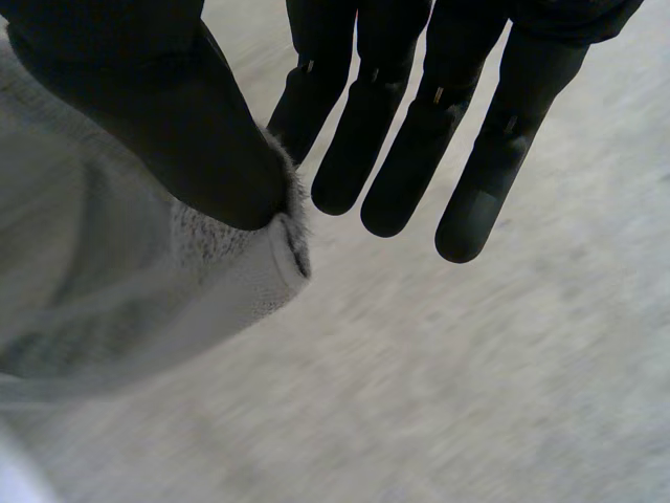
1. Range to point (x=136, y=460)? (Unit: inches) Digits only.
17.2
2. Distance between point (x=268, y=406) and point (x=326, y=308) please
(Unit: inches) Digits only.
5.0
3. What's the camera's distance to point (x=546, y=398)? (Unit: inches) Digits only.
19.6
